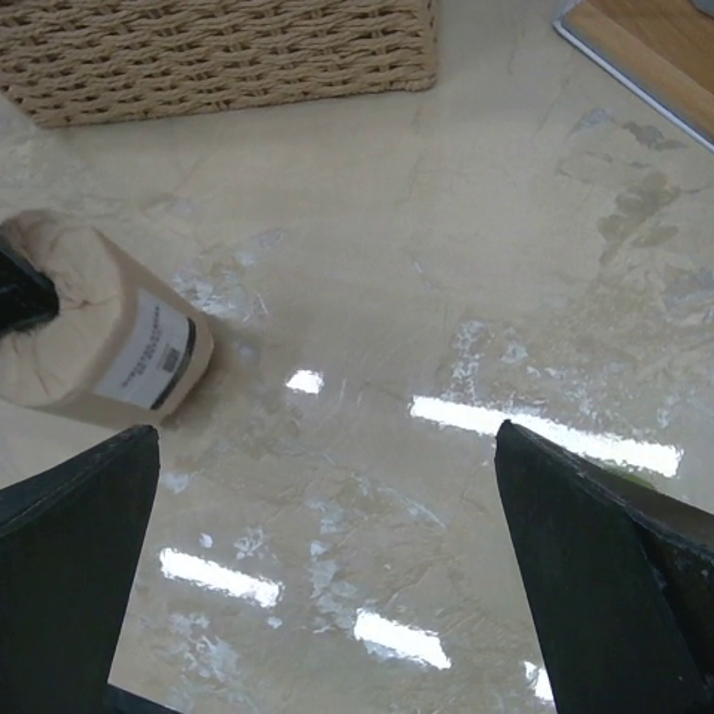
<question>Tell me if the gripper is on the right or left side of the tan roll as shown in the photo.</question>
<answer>right</answer>
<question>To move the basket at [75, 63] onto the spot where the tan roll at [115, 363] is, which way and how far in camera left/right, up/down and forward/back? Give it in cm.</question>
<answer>7.6 right, 22.1 down, 12.1 back</answer>
